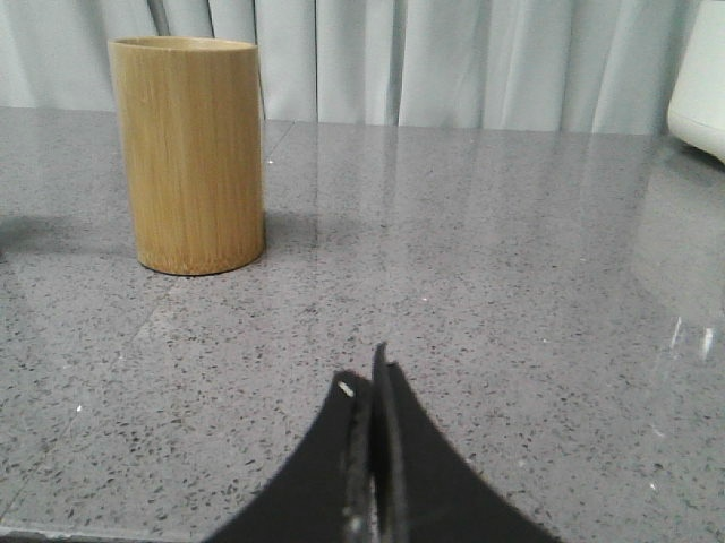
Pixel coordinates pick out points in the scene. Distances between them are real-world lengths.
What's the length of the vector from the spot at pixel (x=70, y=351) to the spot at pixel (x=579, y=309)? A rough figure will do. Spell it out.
Eleven inches.
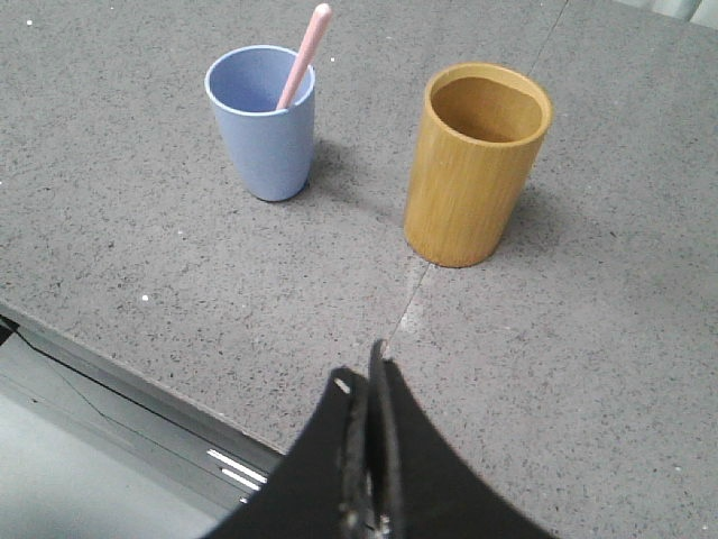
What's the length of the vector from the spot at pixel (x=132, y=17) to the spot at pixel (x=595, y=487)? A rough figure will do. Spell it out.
Twenty-five inches.
